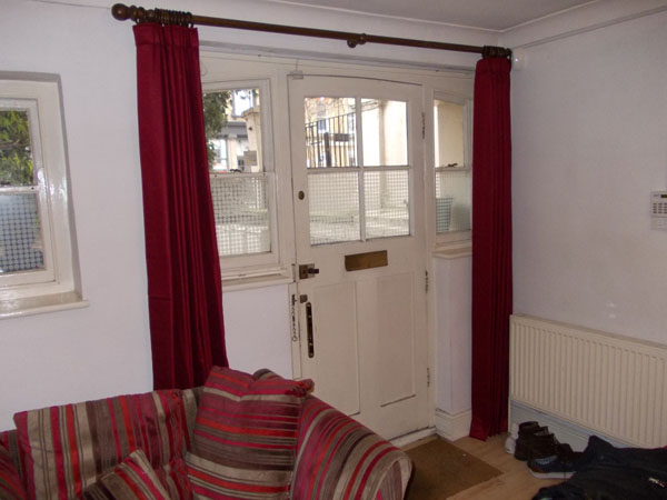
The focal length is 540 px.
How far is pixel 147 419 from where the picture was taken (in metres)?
1.86

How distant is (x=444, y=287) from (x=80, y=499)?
2.19 metres

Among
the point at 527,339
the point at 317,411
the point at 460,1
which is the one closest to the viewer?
the point at 317,411

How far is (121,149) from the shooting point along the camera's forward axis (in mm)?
2199

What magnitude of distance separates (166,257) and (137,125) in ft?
1.86

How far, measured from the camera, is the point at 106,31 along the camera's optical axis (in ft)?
6.97

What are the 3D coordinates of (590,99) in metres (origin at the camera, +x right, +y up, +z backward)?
(1.33, 0.78, -2.77)

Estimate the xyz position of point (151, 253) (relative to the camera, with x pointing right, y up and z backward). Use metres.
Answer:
(-0.73, -0.02, -2.17)

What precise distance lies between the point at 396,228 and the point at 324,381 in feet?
3.12

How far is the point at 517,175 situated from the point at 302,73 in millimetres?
1432

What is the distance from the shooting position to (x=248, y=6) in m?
2.36

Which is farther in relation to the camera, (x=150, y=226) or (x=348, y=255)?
(x=348, y=255)

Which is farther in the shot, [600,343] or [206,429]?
[600,343]

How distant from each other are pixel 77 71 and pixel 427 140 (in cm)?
186

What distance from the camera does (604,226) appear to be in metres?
2.77

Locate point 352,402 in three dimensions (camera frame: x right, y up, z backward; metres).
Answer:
(0.11, -0.85, -3.00)

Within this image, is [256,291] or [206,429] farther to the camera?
[256,291]

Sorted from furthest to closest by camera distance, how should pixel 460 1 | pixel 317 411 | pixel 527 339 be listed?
pixel 527 339 > pixel 460 1 > pixel 317 411

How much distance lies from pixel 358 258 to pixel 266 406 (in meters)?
1.23

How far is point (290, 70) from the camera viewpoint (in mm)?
2627

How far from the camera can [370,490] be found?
5.03 feet

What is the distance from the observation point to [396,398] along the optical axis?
317 centimetres

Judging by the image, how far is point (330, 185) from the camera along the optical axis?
2830mm
